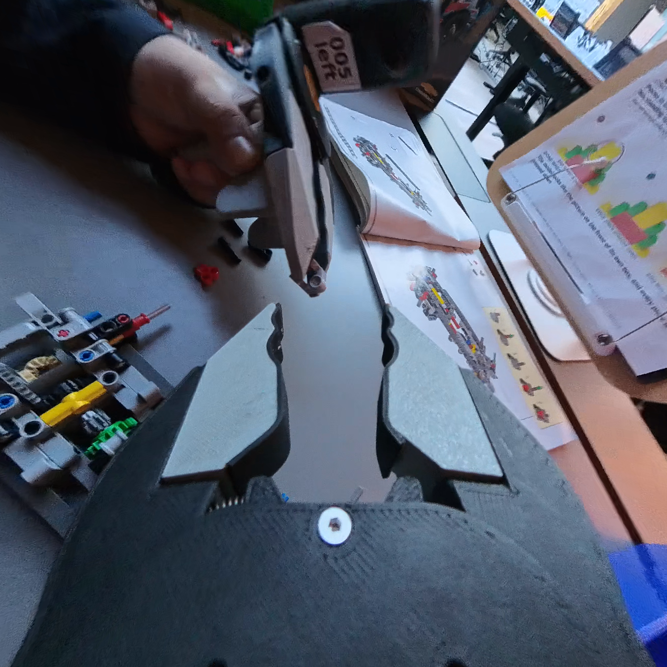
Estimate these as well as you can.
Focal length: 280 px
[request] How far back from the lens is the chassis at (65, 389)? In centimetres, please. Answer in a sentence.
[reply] That's 13.3 cm.
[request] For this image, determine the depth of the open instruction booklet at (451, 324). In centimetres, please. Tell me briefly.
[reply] About 30.6 cm.
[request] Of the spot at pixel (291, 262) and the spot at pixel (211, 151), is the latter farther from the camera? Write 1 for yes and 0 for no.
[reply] 1
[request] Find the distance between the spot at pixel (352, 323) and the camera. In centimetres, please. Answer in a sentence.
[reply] Its depth is about 25.5 cm.
